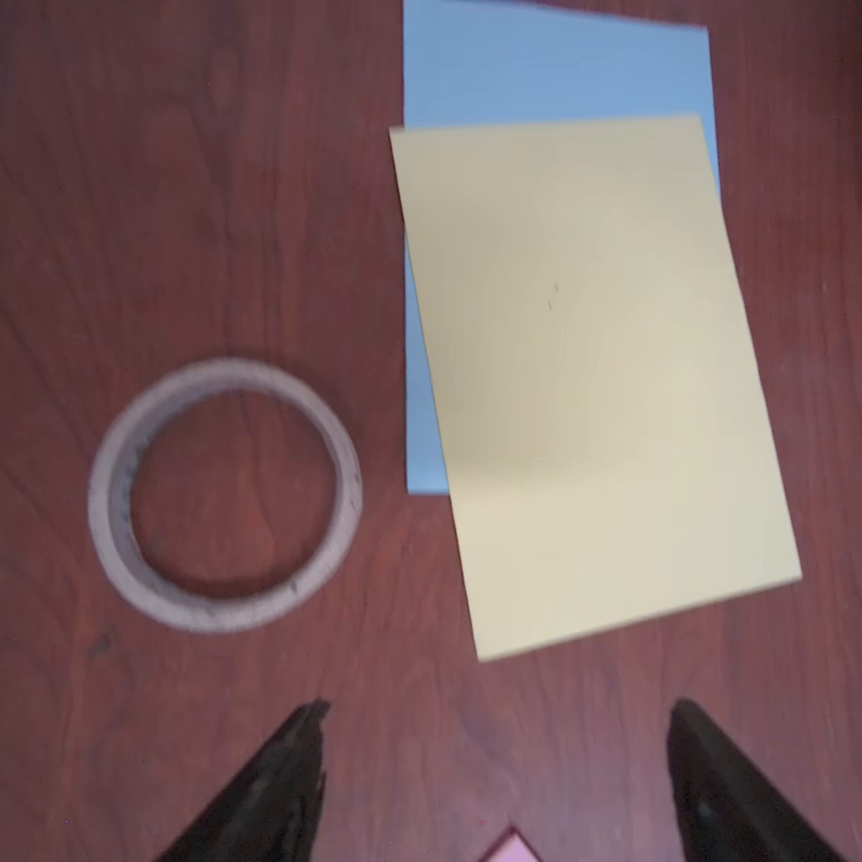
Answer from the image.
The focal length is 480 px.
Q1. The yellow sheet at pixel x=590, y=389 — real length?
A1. That's around 21.4 cm.

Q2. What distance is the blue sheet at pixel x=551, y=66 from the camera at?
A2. Depth: 22.9 cm.

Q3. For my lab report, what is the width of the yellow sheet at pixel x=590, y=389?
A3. Maybe 15.0 cm.

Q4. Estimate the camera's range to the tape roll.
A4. I'd estimate 18.9 cm.

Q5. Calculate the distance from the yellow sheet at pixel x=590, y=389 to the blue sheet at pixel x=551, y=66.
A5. Estimated: 14.7 cm.

